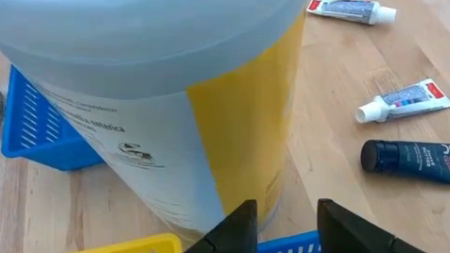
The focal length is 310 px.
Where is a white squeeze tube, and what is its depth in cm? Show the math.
Location: (420, 99)
Edges: (399, 91), (404, 116)
Apparent size = sqrt((404 - 399)**2 + (116 - 91)**2) = 25 px
Physical size ~ 2.5 cm
Depth = focal length * physical size / apparent size = 310 * 2.5 / 25 = 31.0 cm
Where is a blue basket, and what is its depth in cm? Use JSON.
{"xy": [62, 152], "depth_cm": 23.5}
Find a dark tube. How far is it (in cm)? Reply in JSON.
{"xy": [442, 162], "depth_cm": 25.7}
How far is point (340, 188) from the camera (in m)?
0.264
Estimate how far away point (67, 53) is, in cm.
6.9
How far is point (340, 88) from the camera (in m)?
0.318
